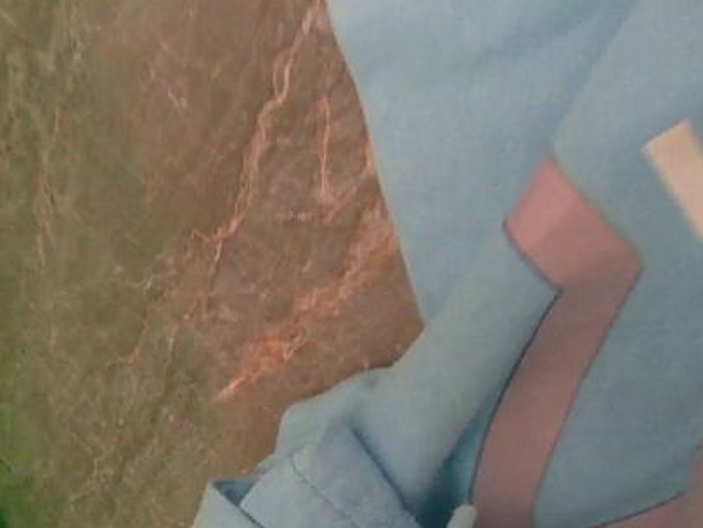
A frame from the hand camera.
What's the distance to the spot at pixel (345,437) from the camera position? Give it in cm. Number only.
12.9
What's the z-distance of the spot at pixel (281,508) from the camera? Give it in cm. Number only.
13.0
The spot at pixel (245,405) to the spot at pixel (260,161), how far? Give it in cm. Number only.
6.5
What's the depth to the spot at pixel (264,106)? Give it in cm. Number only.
15.7
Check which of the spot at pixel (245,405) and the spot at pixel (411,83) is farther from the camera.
spot at pixel (245,405)
